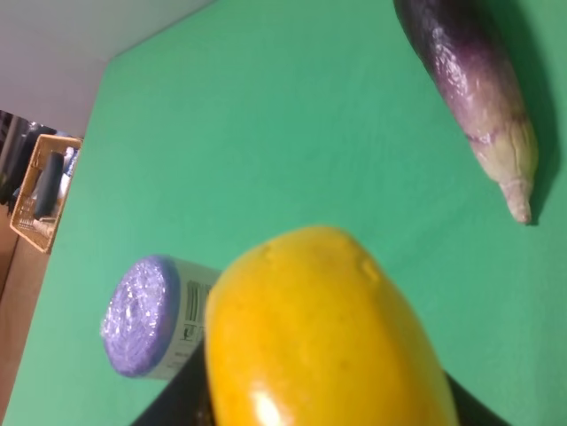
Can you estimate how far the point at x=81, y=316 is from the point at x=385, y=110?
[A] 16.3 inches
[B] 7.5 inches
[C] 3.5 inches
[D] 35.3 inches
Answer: A
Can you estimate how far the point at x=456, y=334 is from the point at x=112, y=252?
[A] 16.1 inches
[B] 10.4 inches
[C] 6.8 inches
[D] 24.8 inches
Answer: A
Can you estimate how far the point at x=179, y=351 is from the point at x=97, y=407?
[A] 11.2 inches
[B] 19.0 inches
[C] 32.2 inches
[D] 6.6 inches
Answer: A
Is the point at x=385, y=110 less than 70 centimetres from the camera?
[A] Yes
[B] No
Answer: A
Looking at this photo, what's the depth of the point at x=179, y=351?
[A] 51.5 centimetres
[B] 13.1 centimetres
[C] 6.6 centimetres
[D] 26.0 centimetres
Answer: D
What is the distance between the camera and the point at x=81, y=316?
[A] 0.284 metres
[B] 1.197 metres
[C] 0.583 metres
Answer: C
